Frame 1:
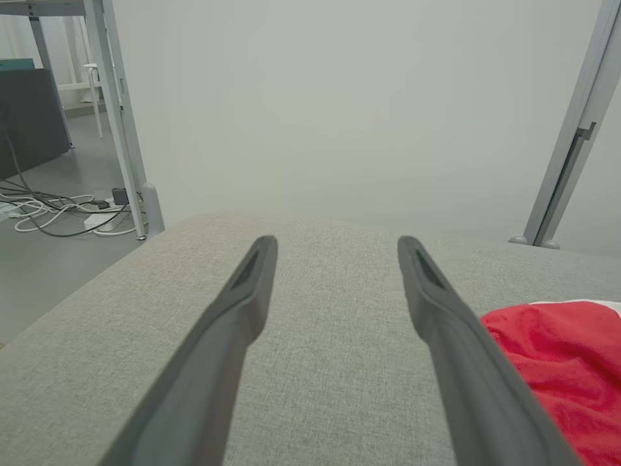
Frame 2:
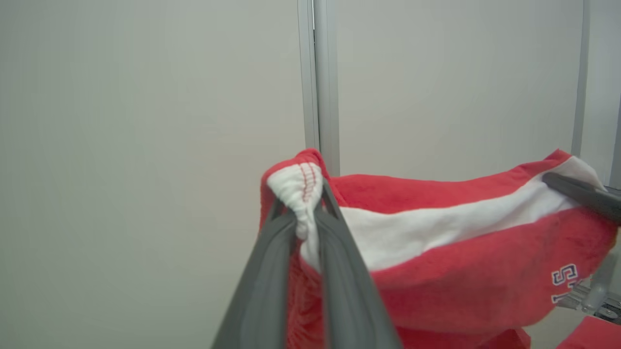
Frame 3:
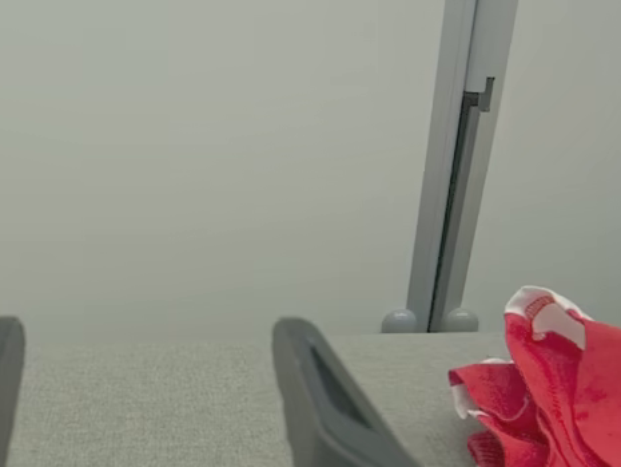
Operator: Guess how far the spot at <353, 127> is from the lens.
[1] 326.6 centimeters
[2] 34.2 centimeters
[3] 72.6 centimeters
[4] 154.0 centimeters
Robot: [3]
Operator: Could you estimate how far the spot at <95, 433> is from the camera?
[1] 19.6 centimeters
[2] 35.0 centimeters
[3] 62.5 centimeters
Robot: [2]
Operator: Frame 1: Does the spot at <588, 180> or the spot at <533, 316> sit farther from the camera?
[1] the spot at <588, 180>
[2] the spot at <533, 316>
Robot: [1]
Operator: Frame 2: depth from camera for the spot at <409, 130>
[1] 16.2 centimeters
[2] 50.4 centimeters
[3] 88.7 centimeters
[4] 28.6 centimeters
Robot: [2]
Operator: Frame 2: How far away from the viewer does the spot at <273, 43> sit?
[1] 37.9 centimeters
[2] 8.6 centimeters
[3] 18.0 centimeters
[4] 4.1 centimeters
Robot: [1]
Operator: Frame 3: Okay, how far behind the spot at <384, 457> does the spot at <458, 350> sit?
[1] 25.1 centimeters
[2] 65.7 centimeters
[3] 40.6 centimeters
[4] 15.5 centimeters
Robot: [3]
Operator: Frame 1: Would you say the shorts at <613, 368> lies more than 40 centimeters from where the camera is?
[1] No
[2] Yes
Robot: [1]
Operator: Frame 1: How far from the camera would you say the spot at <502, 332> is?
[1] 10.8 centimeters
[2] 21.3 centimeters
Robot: [2]
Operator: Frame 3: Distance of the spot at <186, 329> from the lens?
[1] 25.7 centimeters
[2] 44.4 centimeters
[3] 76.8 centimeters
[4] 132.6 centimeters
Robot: [3]
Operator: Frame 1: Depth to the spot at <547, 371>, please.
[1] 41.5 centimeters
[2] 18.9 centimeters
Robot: [2]
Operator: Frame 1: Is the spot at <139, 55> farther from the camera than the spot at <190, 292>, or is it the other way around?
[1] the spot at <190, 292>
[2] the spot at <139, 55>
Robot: [2]
